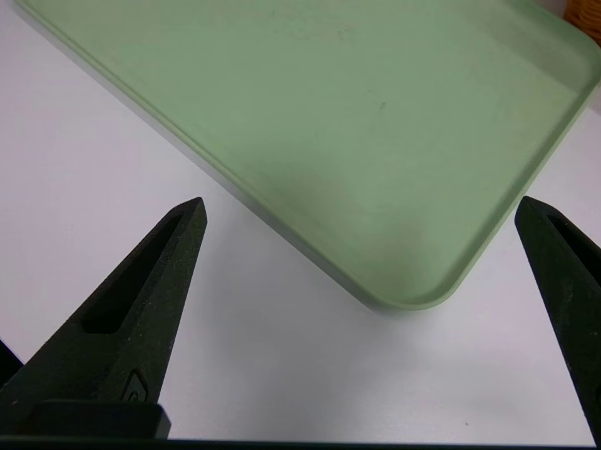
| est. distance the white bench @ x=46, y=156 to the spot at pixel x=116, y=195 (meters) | 0.054 |
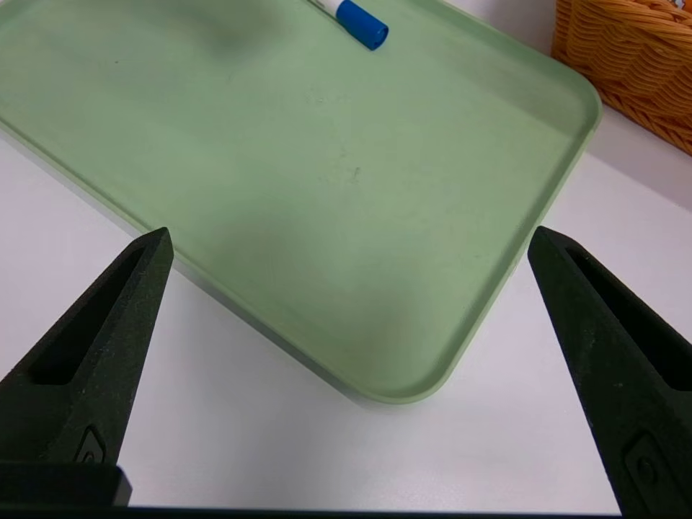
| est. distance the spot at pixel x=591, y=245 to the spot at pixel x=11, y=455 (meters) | 0.310 |
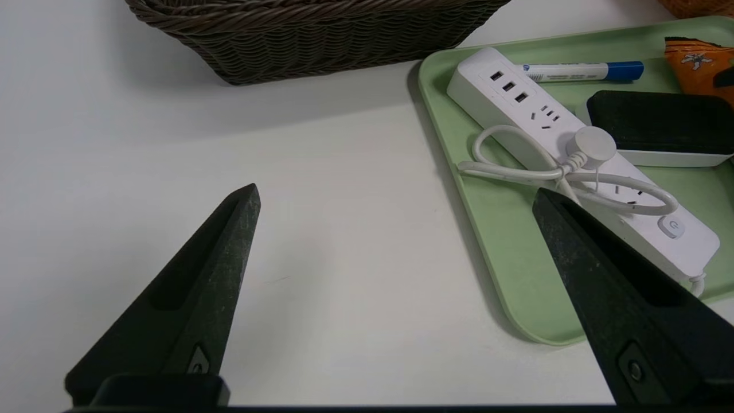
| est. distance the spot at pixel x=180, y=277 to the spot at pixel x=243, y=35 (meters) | 0.214 |
